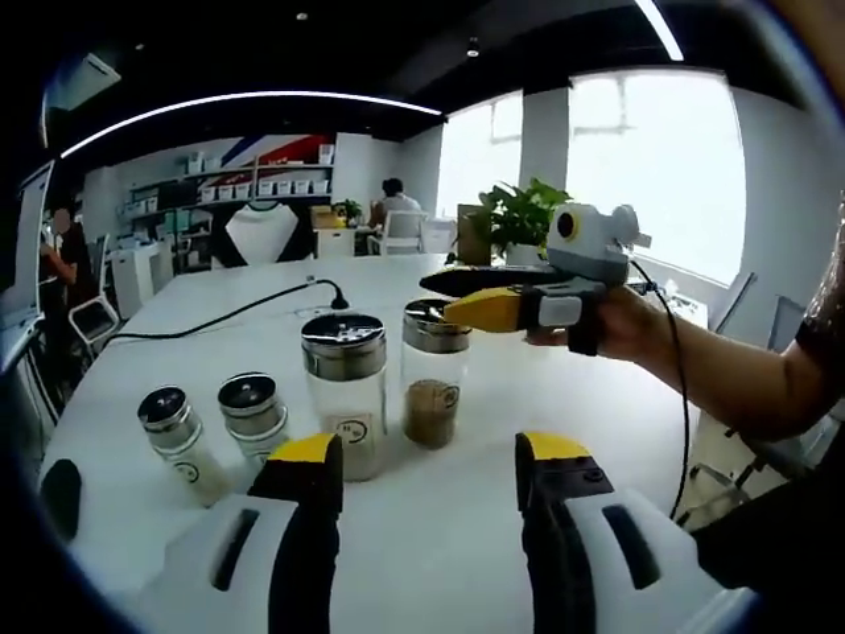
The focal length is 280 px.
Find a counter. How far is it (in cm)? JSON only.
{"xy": [436, 528], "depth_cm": 15.4}
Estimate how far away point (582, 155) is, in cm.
207.1
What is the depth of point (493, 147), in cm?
306.8
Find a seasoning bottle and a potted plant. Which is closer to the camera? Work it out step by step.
Seasoning bottle: pixel (433, 377), depth ≈ 20.5 cm
Potted plant: pixel (518, 218), depth ≈ 86.2 cm
Comparison: 20.5 < 86.2
Closer: seasoning bottle
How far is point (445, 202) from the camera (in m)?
4.123
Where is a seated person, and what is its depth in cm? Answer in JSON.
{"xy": [391, 205], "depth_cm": 270.0}
